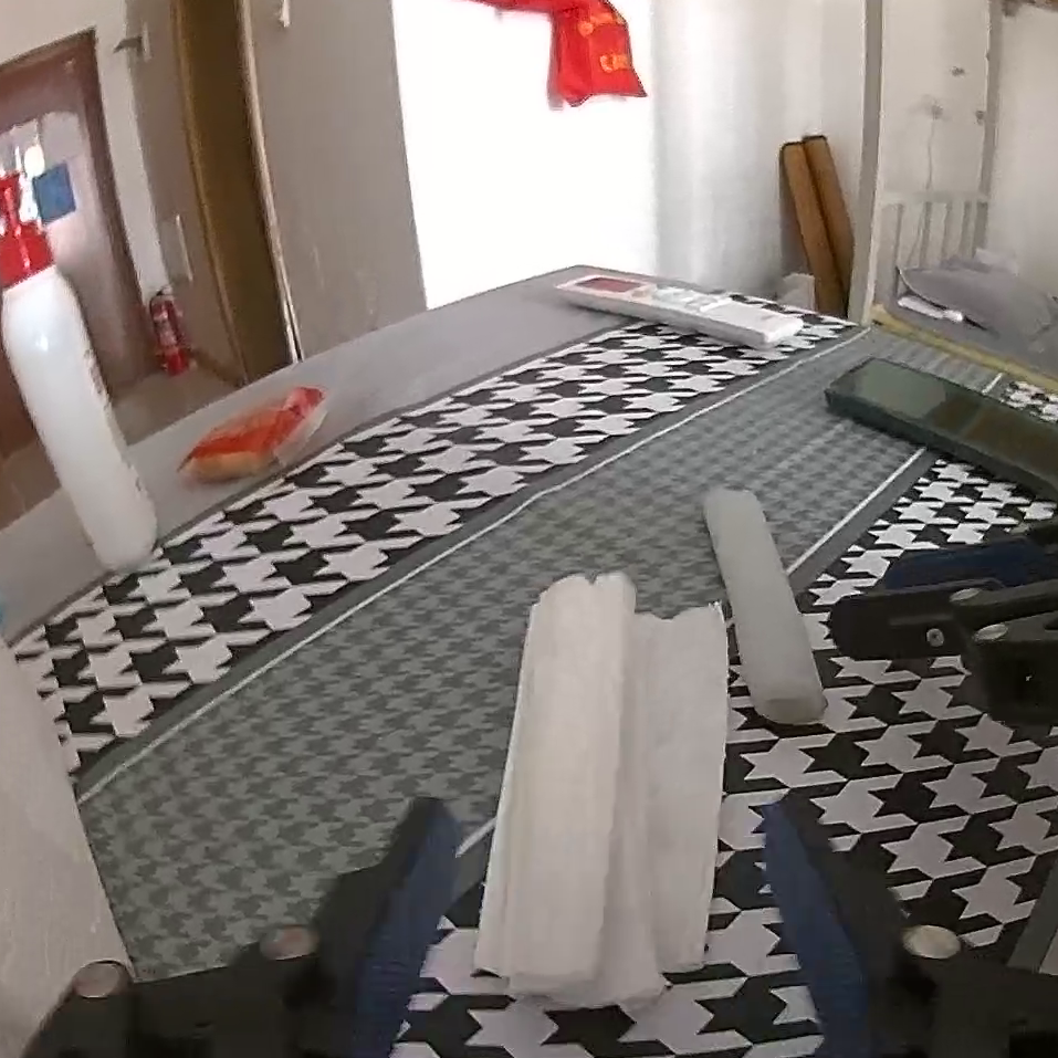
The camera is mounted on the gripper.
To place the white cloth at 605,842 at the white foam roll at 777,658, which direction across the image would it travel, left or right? Right
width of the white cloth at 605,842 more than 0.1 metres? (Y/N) N
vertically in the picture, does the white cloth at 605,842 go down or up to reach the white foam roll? Up
